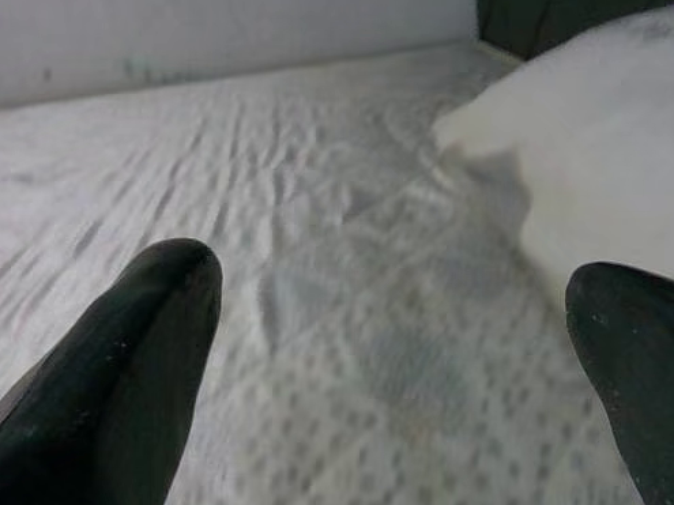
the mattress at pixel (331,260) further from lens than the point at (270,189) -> No.
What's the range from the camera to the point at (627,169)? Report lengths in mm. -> Looks like 329 millimeters.
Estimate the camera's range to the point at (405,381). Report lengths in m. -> About 0.373 meters.
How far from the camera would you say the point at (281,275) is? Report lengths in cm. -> Close to 51.0 centimeters.
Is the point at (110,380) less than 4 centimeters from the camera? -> No.
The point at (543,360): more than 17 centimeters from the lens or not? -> Yes.
